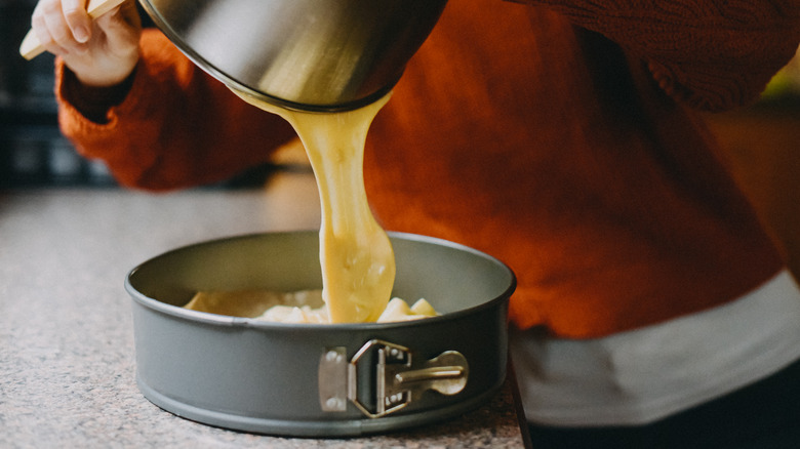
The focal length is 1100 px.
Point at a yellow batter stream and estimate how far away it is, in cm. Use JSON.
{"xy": [347, 215], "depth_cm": 78.0}
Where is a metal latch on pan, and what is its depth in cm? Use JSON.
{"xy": [388, 377], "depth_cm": 65.8}
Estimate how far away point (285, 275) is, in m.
0.913
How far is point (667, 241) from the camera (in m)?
0.918
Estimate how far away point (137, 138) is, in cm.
93.4
